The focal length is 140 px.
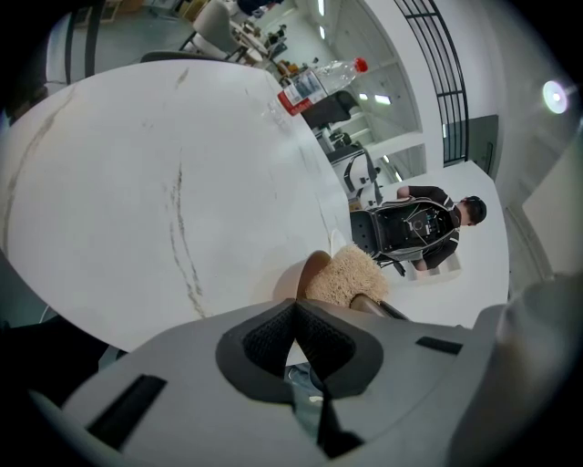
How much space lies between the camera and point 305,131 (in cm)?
42.5

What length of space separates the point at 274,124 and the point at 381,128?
6162 mm

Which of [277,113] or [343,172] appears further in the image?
[343,172]

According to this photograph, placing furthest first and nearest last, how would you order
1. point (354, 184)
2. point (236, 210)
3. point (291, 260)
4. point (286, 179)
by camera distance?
point (354, 184)
point (286, 179)
point (291, 260)
point (236, 210)

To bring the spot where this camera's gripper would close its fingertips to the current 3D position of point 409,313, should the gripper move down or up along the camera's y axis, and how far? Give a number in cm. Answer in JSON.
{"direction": "down", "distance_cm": 103.5}

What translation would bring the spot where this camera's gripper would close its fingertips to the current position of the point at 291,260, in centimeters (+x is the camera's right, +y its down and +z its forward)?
(-1.0, -1.2, 8.6)

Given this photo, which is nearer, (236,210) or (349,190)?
(236,210)

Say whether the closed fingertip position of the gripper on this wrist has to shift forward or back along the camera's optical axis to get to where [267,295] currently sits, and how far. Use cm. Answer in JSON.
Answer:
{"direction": "forward", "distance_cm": 3.4}

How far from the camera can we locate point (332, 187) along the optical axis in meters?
0.519

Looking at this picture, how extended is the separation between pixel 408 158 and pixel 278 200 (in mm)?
4990

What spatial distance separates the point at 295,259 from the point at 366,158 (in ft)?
7.242

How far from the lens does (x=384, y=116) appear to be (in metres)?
3.127

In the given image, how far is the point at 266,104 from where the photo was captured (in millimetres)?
246

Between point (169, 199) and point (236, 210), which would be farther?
point (236, 210)

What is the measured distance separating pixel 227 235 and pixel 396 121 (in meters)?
4.937

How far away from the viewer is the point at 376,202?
2327 millimetres

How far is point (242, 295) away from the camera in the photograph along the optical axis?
11.9cm

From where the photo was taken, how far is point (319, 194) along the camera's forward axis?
361 millimetres

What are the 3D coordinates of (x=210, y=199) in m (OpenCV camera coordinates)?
(-0.077, -0.031, 0.116)

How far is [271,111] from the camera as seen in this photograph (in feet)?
0.819

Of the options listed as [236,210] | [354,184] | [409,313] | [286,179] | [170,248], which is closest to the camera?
[170,248]

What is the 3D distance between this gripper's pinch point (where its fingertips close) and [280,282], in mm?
60

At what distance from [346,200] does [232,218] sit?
27.26 inches

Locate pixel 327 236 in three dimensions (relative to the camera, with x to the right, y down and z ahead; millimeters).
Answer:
(86, 12, 337)

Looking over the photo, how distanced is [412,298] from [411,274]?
0.349 metres

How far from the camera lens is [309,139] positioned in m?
0.431

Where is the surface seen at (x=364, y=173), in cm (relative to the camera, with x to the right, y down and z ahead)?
(107.6, -87.6, 184.6)
